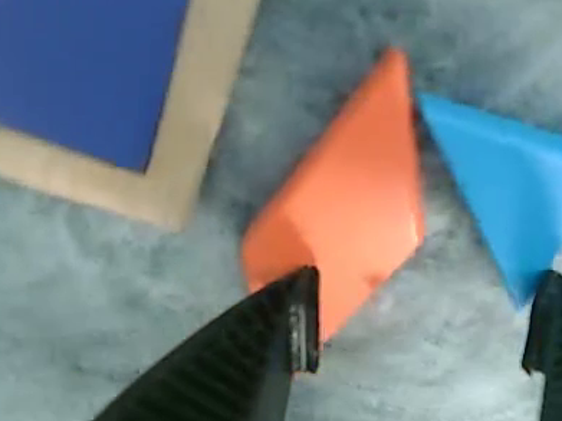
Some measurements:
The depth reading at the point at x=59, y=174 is 11.7 cm.
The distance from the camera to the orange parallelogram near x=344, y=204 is 11.2 cm.
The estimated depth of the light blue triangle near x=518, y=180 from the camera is 10.5 cm.
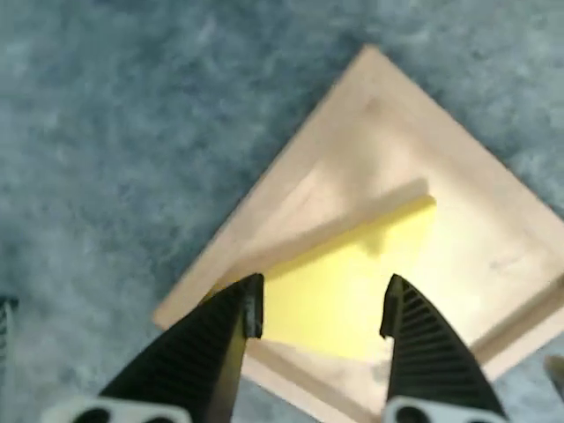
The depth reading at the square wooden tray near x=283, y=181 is 12.5 cm.
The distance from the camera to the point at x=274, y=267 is 14.5 cm.
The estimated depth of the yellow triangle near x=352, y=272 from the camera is 13.8 cm.
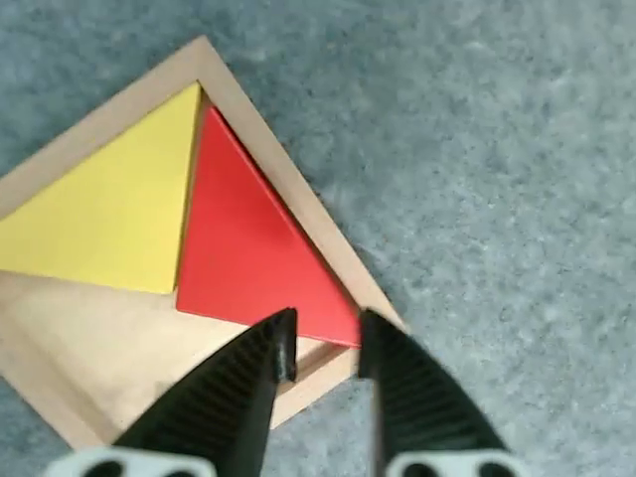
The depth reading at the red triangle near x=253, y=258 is 15.0 cm.
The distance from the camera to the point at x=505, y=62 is 15.8 cm.
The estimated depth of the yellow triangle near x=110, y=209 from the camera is 14.2 cm.
